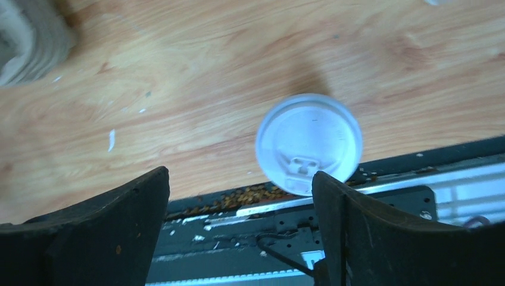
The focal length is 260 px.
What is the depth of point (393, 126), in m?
0.291
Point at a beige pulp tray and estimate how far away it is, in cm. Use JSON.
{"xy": [37, 41], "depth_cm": 24.5}
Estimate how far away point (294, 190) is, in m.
0.222
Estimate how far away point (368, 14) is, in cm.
25.8
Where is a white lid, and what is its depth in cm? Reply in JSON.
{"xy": [309, 140], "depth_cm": 20.8}
